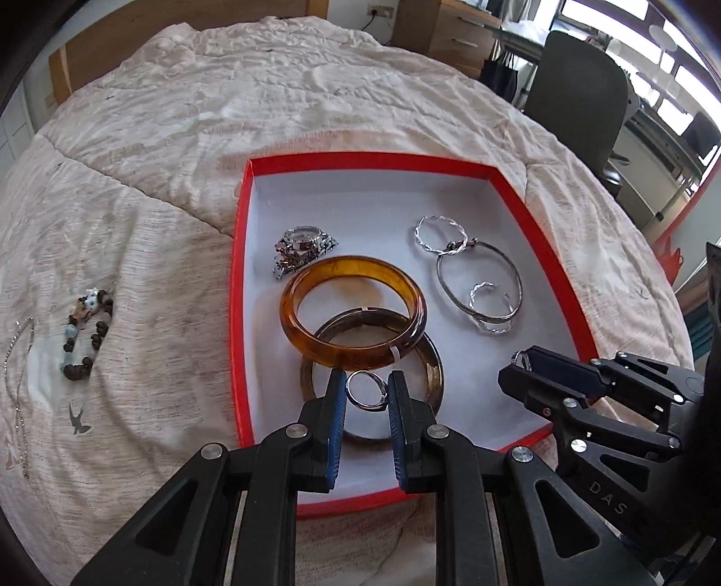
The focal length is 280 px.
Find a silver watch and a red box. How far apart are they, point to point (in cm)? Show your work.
Silver watch: at (302, 250), depth ≈ 15.9 cm
Red box: at (238, 288), depth ≈ 12.1 cm
Difference across the image ≈ 3.3 cm
Depth difference = 15.9 - 12.1 = 3.8 cm
Total distance = √(difference across the image² + depth difference²) = √(3.3² + 3.8²) = 5.0 cm
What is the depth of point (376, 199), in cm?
20.3
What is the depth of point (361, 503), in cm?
8.8
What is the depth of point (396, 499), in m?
0.090
